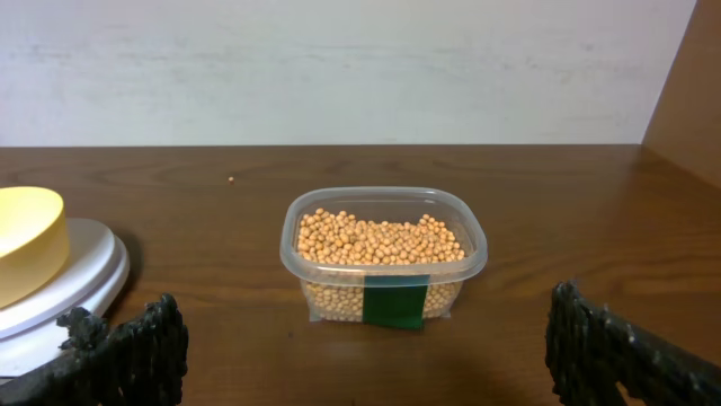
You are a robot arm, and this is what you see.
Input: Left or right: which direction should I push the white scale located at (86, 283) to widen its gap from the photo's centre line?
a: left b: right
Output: a
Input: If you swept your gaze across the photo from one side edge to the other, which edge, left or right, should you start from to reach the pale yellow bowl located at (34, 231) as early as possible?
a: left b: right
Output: a
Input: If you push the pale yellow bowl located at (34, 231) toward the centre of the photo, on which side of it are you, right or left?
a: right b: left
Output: b
